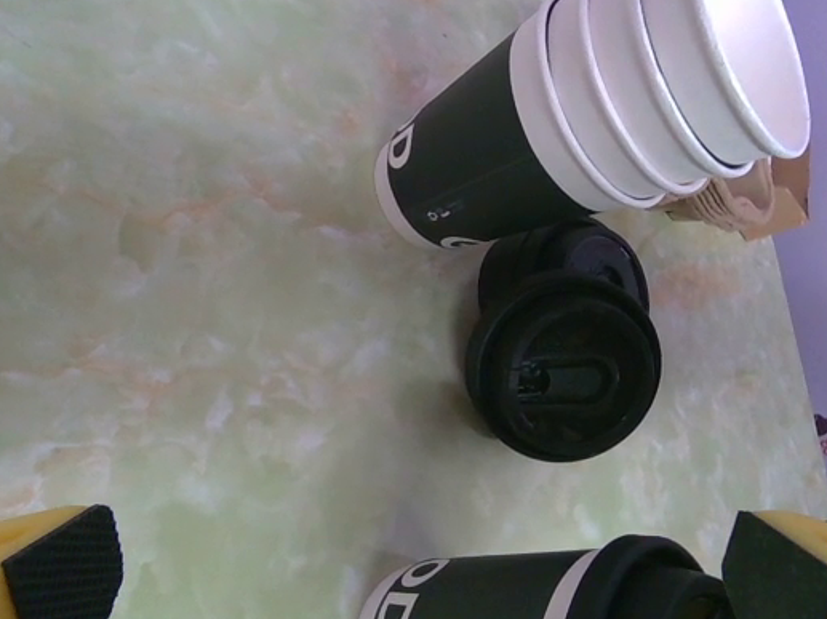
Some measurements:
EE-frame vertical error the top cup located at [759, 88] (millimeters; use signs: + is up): +34
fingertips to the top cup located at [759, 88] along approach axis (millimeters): 151
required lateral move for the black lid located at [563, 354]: right
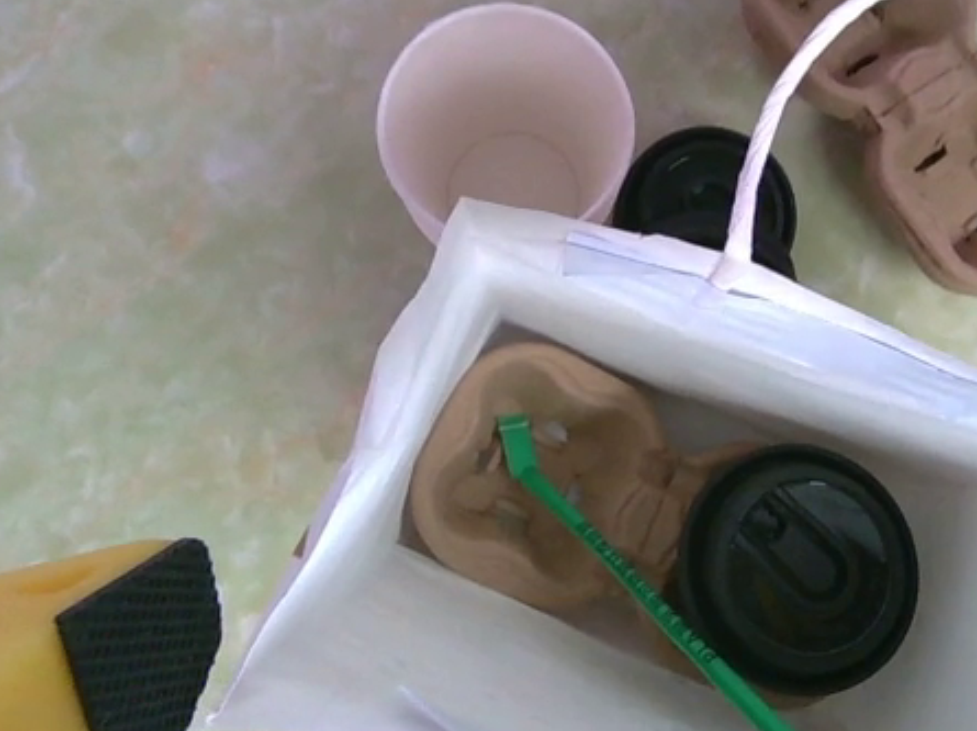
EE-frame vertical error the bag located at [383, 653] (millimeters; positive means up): -127
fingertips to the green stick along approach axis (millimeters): 246
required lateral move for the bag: left
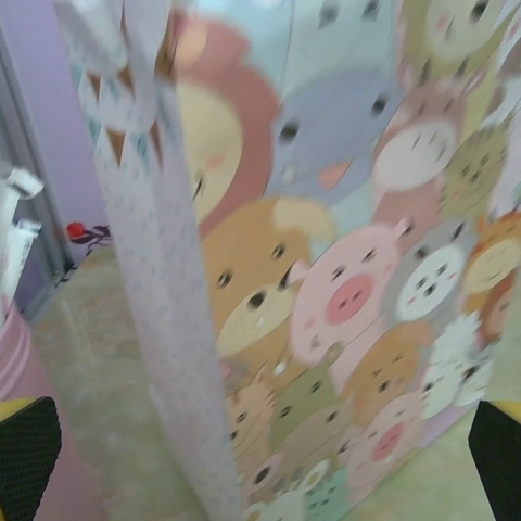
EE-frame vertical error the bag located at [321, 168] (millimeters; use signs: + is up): +33
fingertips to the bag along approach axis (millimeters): 60
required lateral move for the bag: right
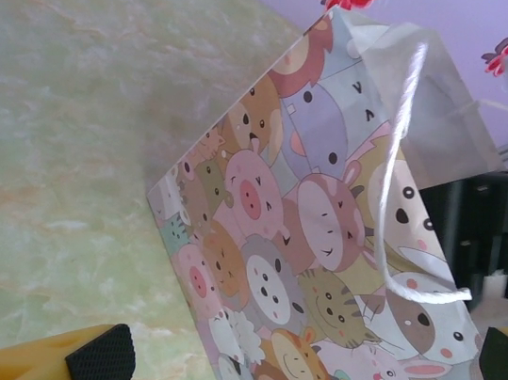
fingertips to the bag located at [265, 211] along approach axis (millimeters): 140
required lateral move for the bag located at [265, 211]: left
